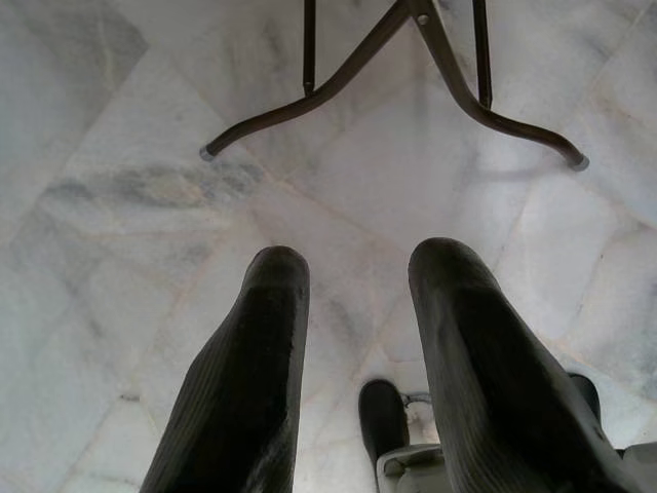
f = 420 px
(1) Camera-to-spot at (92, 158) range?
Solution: It's roughly 73.4 centimeters from the lens.
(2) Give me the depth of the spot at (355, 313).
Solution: Somewhere near 66.8 centimeters.
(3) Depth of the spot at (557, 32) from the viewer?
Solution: About 73.4 centimeters.
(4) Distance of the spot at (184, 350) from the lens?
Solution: Close to 66.9 centimeters.
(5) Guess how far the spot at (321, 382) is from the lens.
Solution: Around 65.2 centimeters.
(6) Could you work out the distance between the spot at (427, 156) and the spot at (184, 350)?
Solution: Approximately 51.0 centimeters.
